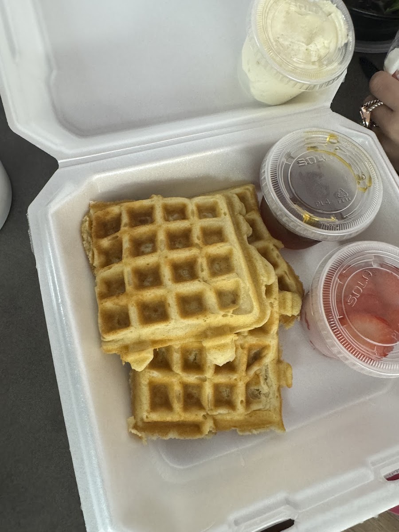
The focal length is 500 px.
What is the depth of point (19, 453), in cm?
36.5
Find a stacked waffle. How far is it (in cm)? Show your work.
Location: (194, 310)
Opposite edges: (158, 197), (228, 429)
Size in the image = √((228 − 158)² + (429 − 197)²) = 242 px
Real size ≈ 14.5 cm
Distance = focal length × real size ÷ size in the image = 500 × 14.5 ÷ 242 = 30.0 cm
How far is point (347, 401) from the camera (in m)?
0.33
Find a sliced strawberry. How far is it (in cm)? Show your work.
Location: (372, 327)
Opposite edges: (350, 316), (394, 340)
Size in the image = √((394 − 350)² + (340 − 316)²) = 50 px
Real size ≈ 2.9 cm
Distance = focal length × real size ÷ size in the image = 500 × 2.9 ÷ 50 = 29.0 cm
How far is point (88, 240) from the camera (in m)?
0.31
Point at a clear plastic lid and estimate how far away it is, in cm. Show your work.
Location: (321, 184)
Opposite edges: (266, 156), (375, 213)
Size in the image = √((375 − 266)² + (213 − 156)²) = 123 px
Real size ≈ 8.0 cm
Distance = focal length × real size ÷ size in the image = 500 × 8.0 ÷ 123 = 32.5 cm
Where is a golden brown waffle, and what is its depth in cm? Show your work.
Location: (174, 274)
Opposite edges: (93, 267), (271, 280)
Size in the image = √((271 − 93)² + (280 − 267)²) = 178 px
Real size ≈ 10.5 cm
Distance = focal length × real size ÷ size in the image = 500 × 10.5 ÷ 178 = 29.5 cm
